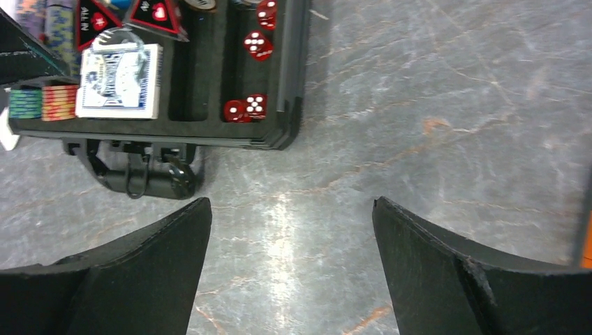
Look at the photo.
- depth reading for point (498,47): 23.1 centimetres
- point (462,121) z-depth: 23.7 centimetres
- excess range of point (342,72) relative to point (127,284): 19.4 centimetres
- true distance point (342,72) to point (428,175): 11.5 centimetres
